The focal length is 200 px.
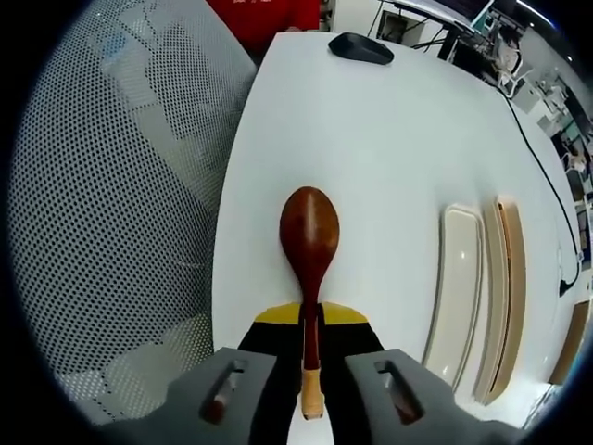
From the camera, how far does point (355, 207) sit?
14.4 centimetres

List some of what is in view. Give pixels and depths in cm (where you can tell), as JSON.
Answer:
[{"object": "spoon", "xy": [309, 243], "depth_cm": 12.3}, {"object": "mesh chair", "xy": [120, 185]}]

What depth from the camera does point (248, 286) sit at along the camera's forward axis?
0.415 feet

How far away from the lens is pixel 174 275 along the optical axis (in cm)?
12.2

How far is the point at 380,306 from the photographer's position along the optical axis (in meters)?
0.12

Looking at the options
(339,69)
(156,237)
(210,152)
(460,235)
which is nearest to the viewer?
(156,237)

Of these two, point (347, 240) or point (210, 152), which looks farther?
point (210, 152)

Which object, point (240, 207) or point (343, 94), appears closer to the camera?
point (240, 207)

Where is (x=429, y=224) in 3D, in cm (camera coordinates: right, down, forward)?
(10.2, 0.6, 14.0)

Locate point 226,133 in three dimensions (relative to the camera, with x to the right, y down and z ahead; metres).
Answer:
(-0.085, -0.089, 0.182)

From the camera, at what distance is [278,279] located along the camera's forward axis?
128mm

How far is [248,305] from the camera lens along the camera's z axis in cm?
12.2

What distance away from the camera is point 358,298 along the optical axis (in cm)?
12.4

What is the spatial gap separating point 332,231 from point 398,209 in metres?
0.06

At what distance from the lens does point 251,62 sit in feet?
0.66

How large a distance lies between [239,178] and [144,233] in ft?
0.29

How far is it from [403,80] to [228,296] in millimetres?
328

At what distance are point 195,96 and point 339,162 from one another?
0.506 feet
